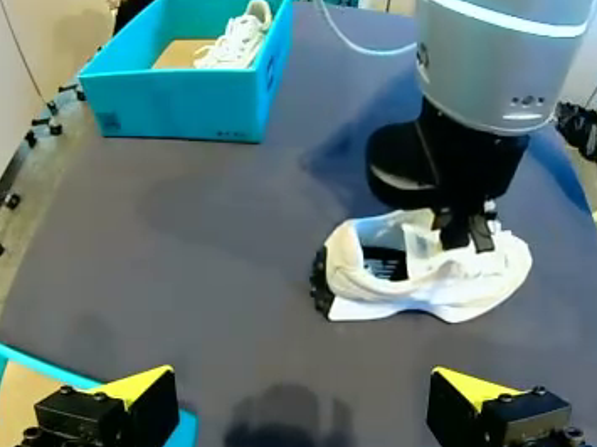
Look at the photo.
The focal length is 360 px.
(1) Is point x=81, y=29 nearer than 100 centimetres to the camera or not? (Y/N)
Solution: N
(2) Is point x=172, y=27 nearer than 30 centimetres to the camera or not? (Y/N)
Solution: N
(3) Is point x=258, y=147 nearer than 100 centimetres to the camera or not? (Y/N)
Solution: Y
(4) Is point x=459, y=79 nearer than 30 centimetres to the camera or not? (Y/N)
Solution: Y
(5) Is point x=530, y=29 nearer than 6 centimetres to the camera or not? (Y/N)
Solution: N
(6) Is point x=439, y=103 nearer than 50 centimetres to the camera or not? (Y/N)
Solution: Y
